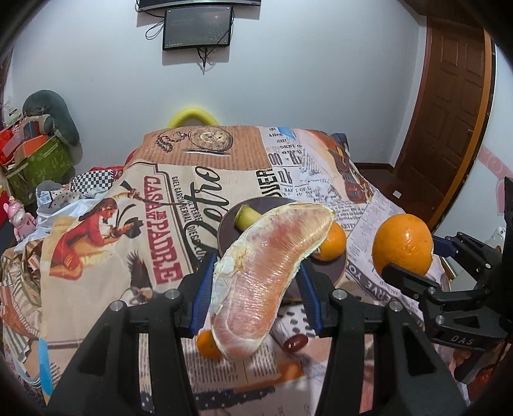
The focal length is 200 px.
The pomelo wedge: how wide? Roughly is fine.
Around 4cm
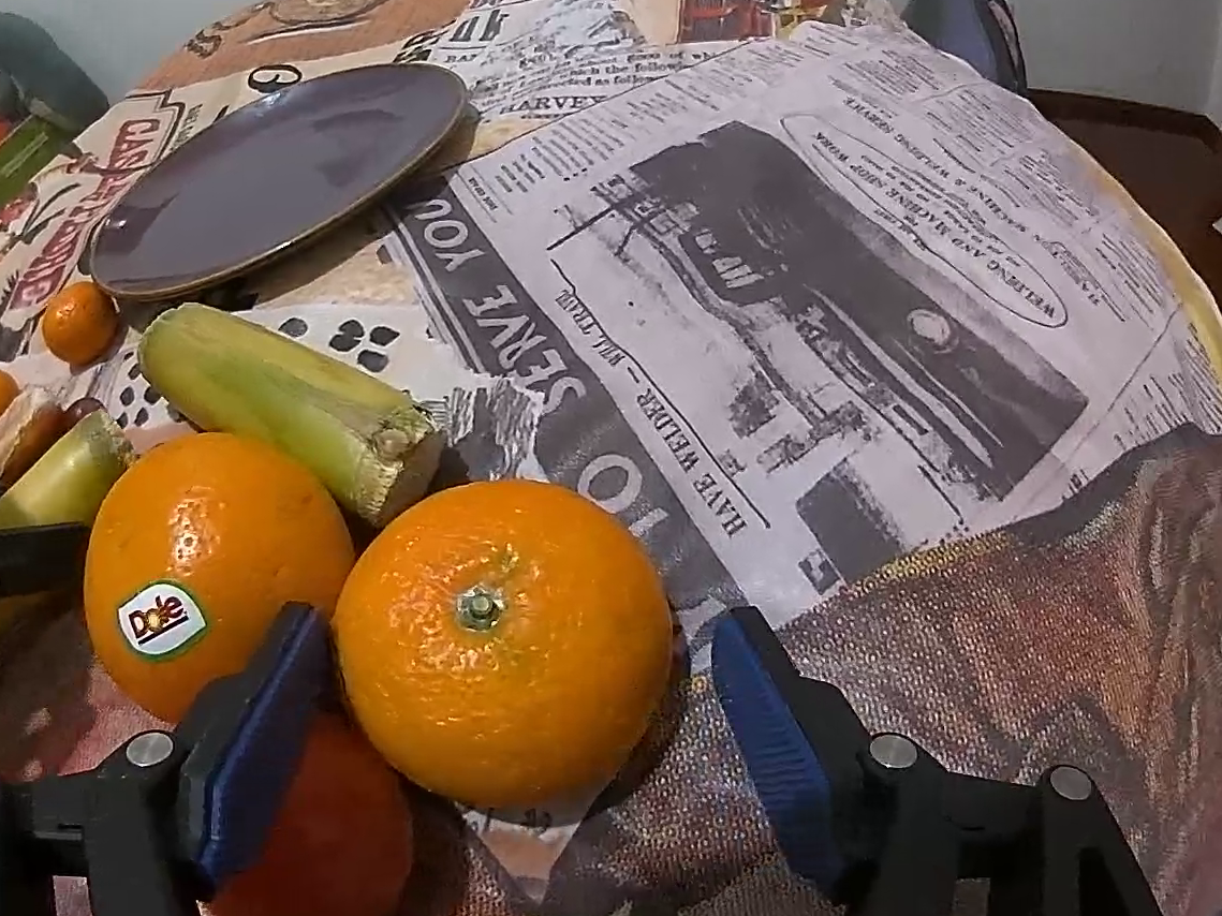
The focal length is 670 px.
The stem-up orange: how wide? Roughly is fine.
Around 6cm
